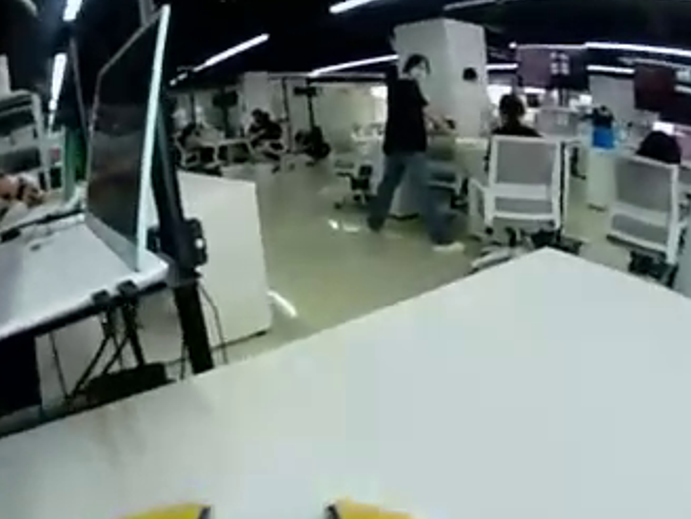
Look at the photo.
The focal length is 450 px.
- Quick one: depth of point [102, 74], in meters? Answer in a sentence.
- The photo places point [102, 74] at a depth of 0.55 meters.
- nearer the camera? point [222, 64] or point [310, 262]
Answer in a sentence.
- Of point [222, 64] and point [310, 262], the camera is closer to point [310, 262].
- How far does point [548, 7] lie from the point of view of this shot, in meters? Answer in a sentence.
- In this image, the depth of point [548, 7] is roughly 4.45 meters.
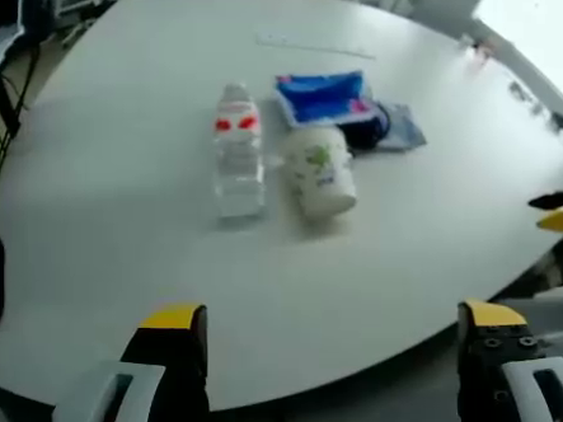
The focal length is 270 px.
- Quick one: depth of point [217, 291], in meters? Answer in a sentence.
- The photo places point [217, 291] at a depth of 0.23 meters.
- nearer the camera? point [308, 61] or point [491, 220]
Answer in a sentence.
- Of point [308, 61] and point [491, 220], the camera is closer to point [491, 220].
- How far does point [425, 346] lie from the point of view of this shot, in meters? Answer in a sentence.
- In this image, the depth of point [425, 346] is roughly 0.23 meters.
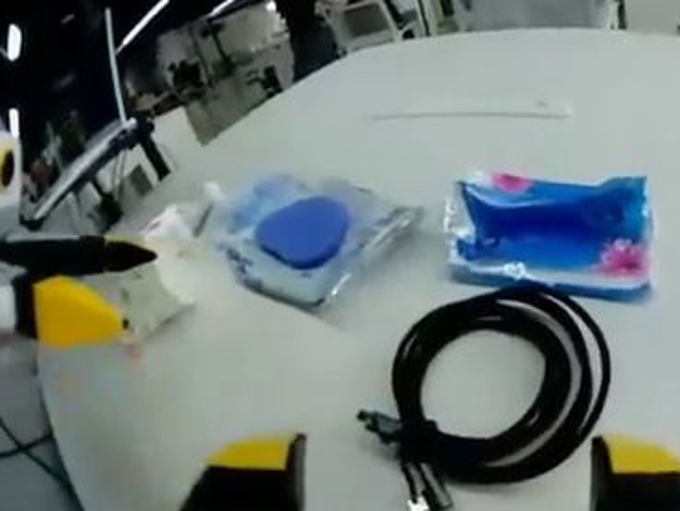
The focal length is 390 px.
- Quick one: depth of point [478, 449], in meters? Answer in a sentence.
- The photo places point [478, 449] at a depth of 0.14 meters.
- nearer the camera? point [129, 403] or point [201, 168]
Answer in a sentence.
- Of point [129, 403] and point [201, 168], the camera is closer to point [129, 403].
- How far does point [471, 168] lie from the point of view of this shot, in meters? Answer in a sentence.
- In this image, the depth of point [471, 168] is roughly 0.34 meters.
